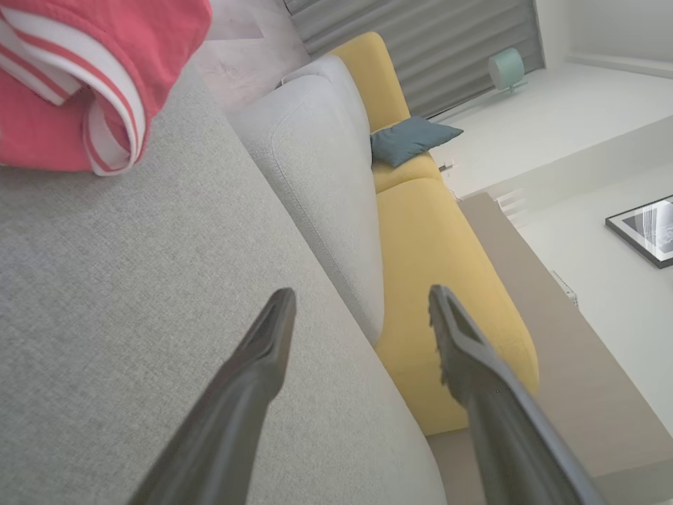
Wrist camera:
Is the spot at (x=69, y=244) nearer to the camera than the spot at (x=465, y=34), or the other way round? The spot at (x=69, y=244)
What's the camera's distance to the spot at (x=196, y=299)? ~23.7 cm
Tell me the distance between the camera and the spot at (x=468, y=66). ~336.9 cm
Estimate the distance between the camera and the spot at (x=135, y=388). ~17.8 cm
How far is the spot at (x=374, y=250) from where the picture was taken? ~101.2 cm
